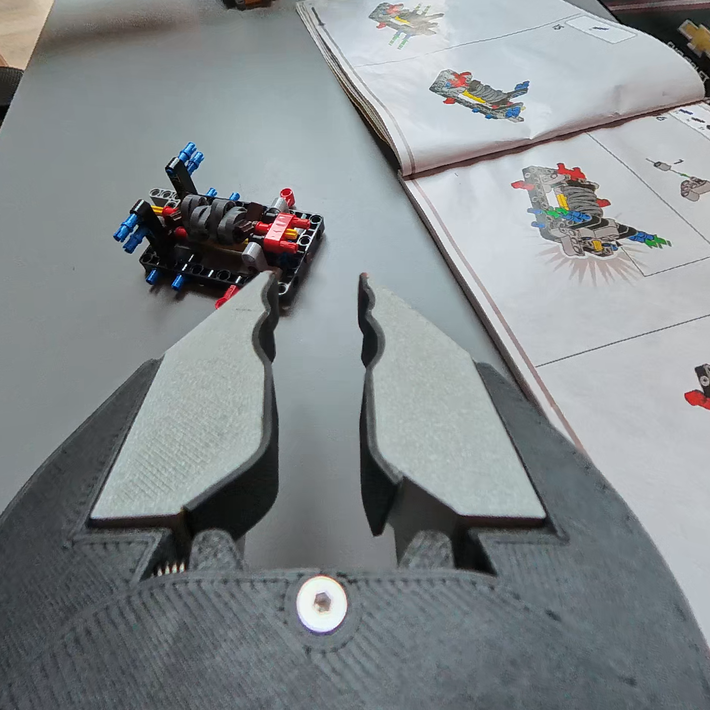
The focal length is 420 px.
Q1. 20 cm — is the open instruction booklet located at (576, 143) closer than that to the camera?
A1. no

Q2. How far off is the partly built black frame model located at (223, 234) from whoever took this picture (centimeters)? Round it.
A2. Roughly 19 cm from the viewpoint.

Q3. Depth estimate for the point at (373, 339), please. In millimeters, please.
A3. It's about 108 mm away.

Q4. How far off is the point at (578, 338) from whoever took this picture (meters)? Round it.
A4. 0.19 m from the camera.

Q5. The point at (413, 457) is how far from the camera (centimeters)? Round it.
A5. It's roughly 8 cm from the lens.

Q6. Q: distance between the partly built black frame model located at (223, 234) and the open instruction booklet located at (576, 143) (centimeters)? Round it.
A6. About 21 cm, straight-line.

